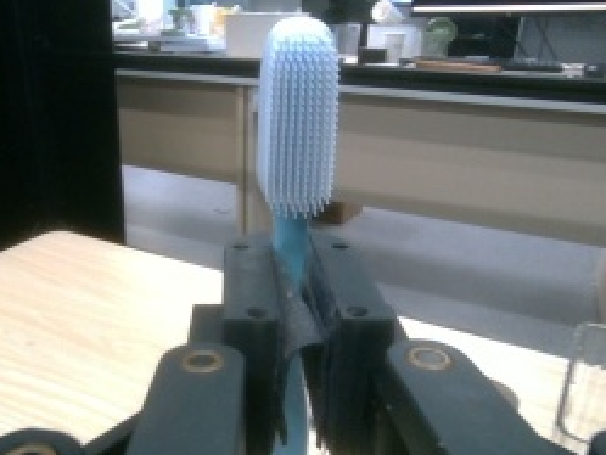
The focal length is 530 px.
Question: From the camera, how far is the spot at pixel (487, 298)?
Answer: 70.8 in.

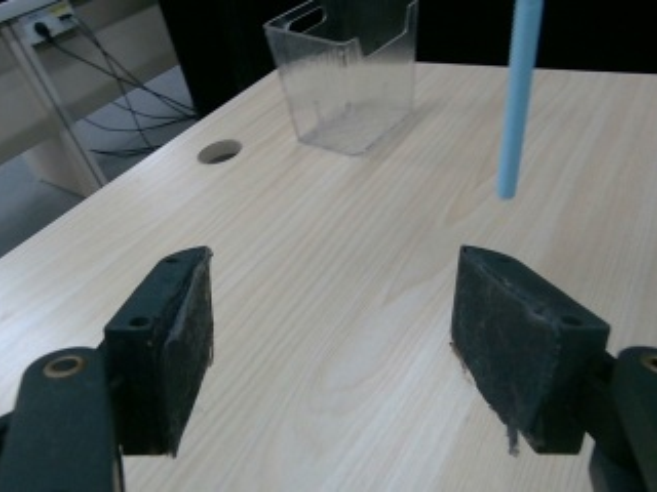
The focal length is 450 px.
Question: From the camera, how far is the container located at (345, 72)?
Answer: 14.0 in.

